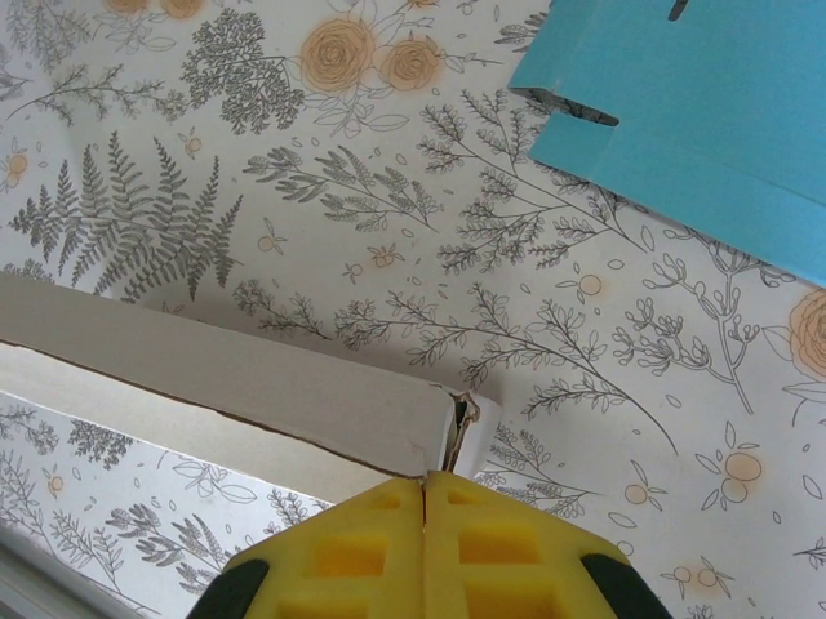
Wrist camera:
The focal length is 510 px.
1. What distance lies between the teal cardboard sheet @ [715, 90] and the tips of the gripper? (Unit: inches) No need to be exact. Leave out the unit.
8
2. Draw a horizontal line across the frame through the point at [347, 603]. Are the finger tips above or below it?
Above
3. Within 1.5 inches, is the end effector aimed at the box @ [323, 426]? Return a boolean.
True
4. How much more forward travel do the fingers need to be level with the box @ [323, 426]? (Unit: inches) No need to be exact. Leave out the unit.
1
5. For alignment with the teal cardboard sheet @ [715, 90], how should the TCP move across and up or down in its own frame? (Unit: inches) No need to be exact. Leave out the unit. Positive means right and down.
(5, -3)
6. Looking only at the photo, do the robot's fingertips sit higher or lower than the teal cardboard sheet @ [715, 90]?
Lower
